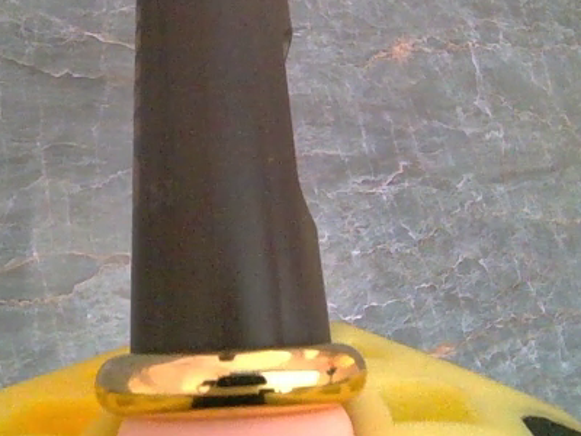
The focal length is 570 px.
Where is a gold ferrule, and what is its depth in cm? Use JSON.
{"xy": [137, 385], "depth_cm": 5.7}
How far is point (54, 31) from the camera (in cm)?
25.1
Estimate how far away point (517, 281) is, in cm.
32.2
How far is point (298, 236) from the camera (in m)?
0.067
